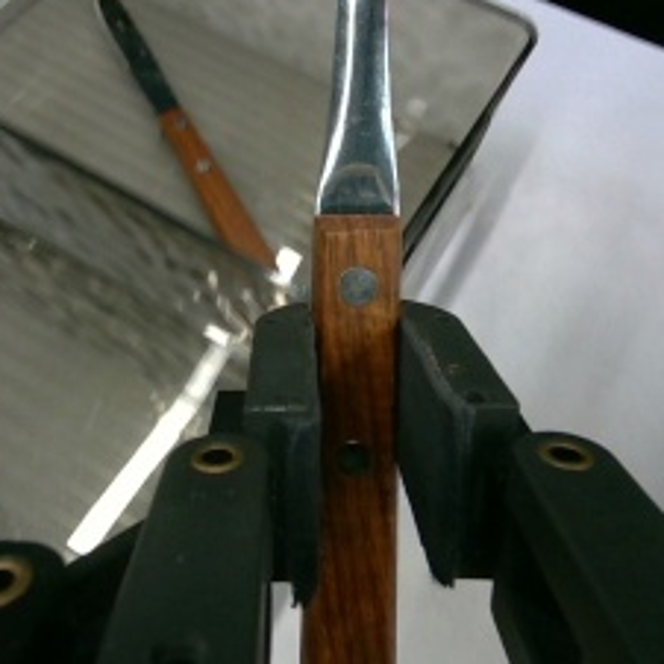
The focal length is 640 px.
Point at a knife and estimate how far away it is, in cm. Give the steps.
Location: (356, 260)
Edge pixels: (311, 310), (396, 312)
Apparent size = sqrt((396 - 311)^2 + (312 - 310)^2) = 85 px
Physical size ≈ 1.2 cm
Depth = focal length * physical size / apparent size = 640 * 1.2 / 85 = 9.0 cm
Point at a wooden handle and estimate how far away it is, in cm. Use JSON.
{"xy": [233, 221], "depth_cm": 27.7}
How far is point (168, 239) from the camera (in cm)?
20.1
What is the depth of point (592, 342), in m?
0.27
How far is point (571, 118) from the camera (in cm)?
32.9
